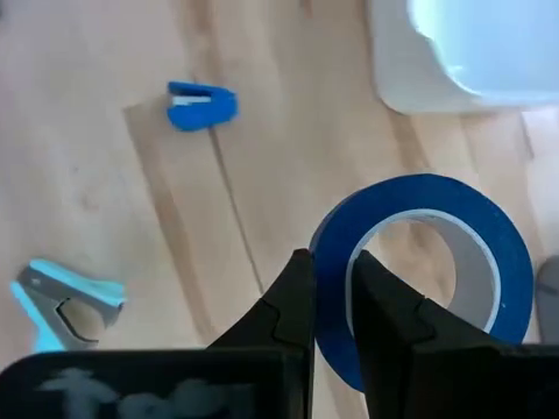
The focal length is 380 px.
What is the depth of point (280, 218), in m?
0.241
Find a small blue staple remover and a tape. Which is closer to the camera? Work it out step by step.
Small blue staple remover: at (202, 108), depth ≈ 21.3 cm
Tape: at (429, 198), depth ≈ 10.6 cm
Compare the depths: 10.6 < 21.3
Answer: tape
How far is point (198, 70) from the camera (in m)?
0.227
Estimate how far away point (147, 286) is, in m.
0.221
